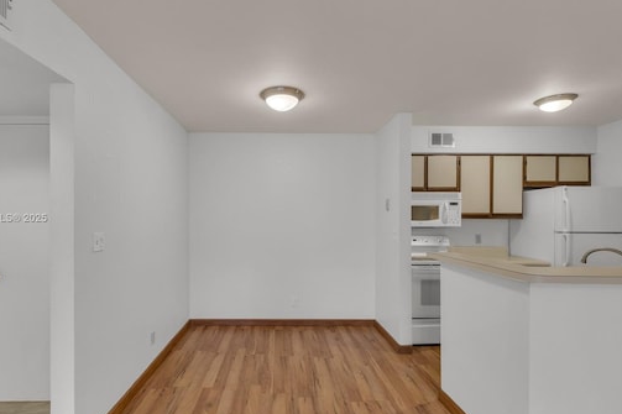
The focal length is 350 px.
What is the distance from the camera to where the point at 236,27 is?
2068 mm

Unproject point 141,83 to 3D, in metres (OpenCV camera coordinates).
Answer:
(-1.44, -1.04, 2.85)

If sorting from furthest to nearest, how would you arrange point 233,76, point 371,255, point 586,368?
point 371,255, point 233,76, point 586,368

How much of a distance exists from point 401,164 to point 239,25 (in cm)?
239

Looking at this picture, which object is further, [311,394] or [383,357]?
[383,357]

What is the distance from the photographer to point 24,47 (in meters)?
1.55

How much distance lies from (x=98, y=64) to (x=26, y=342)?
2225mm

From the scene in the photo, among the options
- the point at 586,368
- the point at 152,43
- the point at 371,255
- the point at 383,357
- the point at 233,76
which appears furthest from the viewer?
the point at 371,255

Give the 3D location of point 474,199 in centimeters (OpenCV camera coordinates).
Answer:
(204, -8, 455)

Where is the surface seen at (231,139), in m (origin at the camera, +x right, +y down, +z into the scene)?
(-1.08, -0.91, 4.59)

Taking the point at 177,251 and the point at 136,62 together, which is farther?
the point at 177,251

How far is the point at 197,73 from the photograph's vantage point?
269cm

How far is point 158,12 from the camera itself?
189cm

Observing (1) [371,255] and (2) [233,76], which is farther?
(1) [371,255]

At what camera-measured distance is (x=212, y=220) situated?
454 centimetres

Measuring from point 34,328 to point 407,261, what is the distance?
11.5 feet

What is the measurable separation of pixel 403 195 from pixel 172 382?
9.65ft

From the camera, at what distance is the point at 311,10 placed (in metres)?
1.94

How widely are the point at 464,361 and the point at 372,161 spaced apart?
9.51 ft

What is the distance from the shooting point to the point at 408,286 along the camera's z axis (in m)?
3.83

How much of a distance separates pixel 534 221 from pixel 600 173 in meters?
1.01

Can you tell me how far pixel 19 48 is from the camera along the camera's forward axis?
59.9 inches

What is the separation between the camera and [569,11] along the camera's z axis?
2.07 m
